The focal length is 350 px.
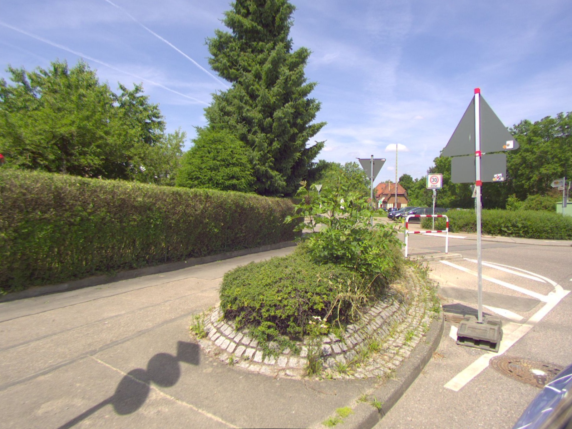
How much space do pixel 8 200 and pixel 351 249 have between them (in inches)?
178

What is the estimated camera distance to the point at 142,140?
647 inches

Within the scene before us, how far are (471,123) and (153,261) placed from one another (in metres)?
5.82

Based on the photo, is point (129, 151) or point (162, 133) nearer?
point (129, 151)

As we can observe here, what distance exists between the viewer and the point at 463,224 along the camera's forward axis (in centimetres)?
2127

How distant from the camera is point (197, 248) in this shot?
27.3 feet

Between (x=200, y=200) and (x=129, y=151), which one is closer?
(x=200, y=200)

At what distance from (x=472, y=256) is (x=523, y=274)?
10.5 ft

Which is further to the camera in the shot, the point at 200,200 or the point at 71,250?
the point at 200,200

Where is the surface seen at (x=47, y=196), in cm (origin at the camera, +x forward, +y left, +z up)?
(497, 344, 25)

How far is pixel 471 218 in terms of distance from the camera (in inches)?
830

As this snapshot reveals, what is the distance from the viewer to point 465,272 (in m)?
9.01

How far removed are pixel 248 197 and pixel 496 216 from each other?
16694mm

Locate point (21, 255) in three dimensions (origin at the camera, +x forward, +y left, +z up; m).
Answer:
(4.80, 3.68, -0.54)

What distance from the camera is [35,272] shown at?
5167 mm

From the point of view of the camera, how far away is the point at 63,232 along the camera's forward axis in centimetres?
520

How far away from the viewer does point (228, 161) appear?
32.8 ft

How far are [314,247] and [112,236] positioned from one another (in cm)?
371

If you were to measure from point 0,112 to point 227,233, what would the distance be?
33.4 feet

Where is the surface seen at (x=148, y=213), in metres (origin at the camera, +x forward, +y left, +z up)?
(6.51, 2.57, 0.01)

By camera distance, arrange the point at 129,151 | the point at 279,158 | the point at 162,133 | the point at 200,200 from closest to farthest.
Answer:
the point at 200,200
the point at 279,158
the point at 129,151
the point at 162,133

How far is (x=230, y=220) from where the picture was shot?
899 centimetres

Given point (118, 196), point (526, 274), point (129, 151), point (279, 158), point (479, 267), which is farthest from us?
point (129, 151)
